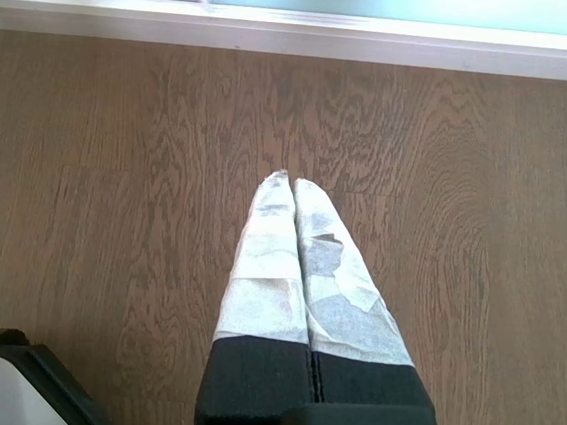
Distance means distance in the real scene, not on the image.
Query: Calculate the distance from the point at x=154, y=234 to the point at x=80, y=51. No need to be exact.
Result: Approximately 13 inches.
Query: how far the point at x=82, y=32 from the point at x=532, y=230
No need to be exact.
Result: Approximately 29 inches.
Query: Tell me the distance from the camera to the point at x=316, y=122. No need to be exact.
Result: Approximately 27 inches.
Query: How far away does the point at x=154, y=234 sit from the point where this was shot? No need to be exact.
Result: Approximately 25 inches.
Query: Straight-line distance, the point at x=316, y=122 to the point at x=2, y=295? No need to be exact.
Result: Approximately 20 inches.
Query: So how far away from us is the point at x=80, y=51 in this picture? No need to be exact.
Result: Approximately 27 inches.
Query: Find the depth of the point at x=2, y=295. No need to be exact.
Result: Approximately 23 inches.
